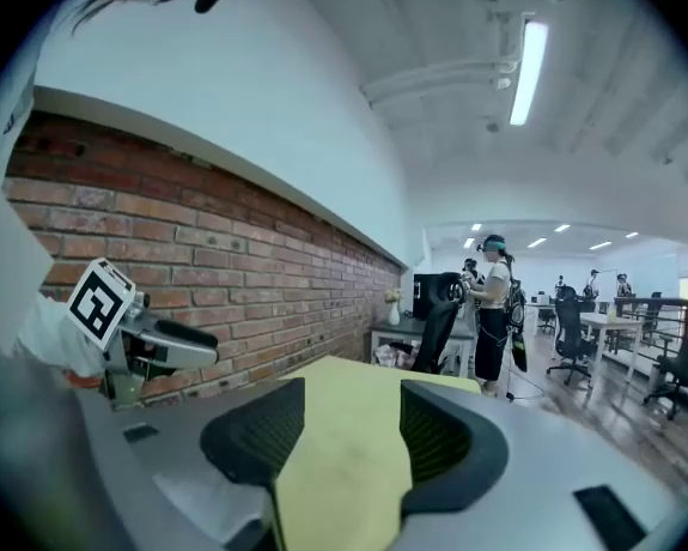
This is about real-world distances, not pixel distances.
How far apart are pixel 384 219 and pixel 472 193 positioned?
5.854 feet

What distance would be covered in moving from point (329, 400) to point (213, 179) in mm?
754

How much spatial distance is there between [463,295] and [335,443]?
80.4 centimetres

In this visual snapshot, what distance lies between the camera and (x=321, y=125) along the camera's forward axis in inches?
29.14

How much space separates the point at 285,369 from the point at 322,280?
0.486m

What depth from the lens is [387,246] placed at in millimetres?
1569

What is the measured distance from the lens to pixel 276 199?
71.4 cm

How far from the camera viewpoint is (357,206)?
105.7 cm

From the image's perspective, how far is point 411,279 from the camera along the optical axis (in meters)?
2.581

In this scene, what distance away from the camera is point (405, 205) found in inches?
93.72

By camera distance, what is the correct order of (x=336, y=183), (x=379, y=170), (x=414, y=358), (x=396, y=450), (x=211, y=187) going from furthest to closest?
(x=379, y=170) → (x=414, y=358) → (x=336, y=183) → (x=211, y=187) → (x=396, y=450)

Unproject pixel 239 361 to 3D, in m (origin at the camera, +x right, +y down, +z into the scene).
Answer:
(-0.367, 0.292, 0.543)

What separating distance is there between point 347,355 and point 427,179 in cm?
278.1

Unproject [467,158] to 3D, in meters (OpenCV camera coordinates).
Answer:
(1.841, -1.822, 2.173)

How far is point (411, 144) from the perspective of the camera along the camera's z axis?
205.0cm

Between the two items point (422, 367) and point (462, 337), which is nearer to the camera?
point (422, 367)

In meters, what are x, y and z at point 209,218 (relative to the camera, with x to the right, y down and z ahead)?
(-0.416, -0.182, 0.485)

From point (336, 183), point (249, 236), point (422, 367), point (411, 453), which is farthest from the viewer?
point (336, 183)

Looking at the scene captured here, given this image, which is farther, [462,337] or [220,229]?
[462,337]

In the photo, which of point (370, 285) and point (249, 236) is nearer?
point (249, 236)

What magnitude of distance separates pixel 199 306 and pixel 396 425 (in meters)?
0.611

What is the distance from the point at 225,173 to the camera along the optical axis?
51.4 cm

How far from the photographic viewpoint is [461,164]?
7.314 ft
